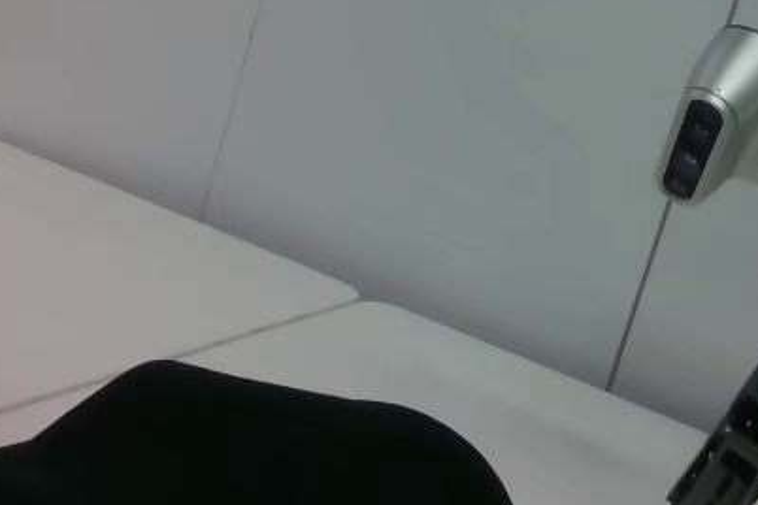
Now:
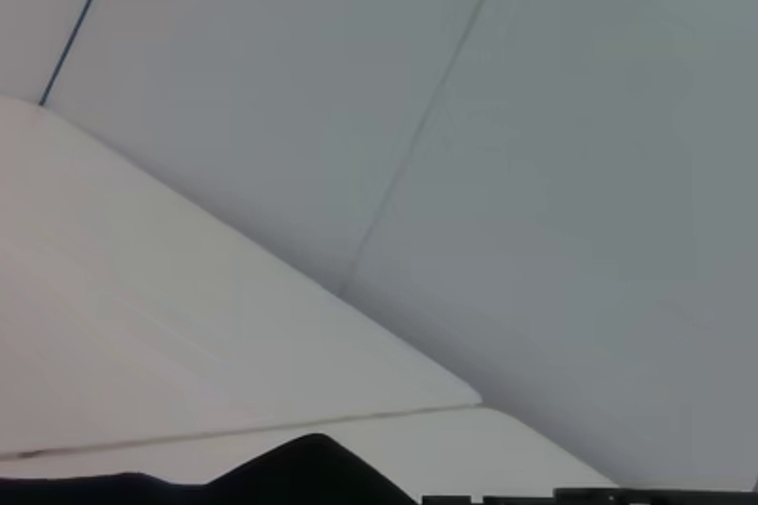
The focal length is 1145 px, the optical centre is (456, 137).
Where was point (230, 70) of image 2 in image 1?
[42, 9]
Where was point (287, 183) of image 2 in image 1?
[125, 116]
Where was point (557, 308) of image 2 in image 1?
[418, 191]
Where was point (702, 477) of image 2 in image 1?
[580, 325]
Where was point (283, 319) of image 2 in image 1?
[144, 254]
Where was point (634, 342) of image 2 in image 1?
[497, 210]
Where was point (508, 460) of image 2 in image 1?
[392, 347]
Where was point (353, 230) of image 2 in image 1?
[203, 152]
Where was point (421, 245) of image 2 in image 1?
[274, 155]
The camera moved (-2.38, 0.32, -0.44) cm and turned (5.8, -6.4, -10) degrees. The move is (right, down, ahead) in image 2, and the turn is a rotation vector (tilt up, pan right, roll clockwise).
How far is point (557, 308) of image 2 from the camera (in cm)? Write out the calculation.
Same point in image 1: (418, 191)
Lens distortion: small
Corrected for the turn = (418, 191) rotated by (-5.8, 6.4, 10) degrees = (527, 312)
Disparity in x = 527 - 557 = -30 px
Pixels from centre = 527 - 456 = 71 px
Depth = (focal length * move right - pixels from centre * move ahead) / disparity = (1145 * (-2.38) - 71 * (-0.44)) / (-30) = (-2725.1 - (-31.24)) / (-30) = -2693.86 / (-30) = 89.8 cm
